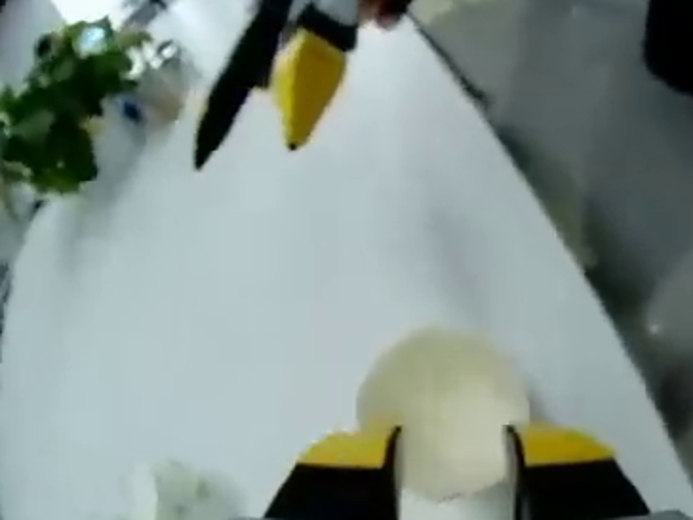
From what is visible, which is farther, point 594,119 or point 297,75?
point 594,119

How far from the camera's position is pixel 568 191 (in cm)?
26.5

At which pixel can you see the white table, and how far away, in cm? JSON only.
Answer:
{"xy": [231, 300], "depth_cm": 38.5}

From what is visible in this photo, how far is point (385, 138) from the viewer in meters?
0.388

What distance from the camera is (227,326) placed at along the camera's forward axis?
372 millimetres

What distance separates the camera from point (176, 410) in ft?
1.179

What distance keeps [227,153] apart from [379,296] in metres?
0.321

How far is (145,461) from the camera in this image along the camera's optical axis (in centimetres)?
35.1

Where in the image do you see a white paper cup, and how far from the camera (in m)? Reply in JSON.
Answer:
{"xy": [440, 414], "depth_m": 0.156}

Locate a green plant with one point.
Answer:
(59,109)

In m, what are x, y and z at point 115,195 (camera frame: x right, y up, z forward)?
(-0.435, 0.112, 0.655)

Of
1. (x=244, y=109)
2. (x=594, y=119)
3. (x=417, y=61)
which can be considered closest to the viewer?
(x=594, y=119)

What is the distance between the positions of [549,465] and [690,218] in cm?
17.9

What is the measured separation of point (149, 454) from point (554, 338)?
15.62 inches

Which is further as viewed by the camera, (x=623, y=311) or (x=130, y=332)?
(x=130, y=332)

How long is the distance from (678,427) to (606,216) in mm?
157

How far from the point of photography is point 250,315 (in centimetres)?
36.4

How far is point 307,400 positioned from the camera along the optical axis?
11.79 inches

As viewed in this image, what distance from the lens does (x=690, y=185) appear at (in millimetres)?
159

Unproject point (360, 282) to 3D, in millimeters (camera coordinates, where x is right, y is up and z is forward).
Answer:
(11, -18, 324)
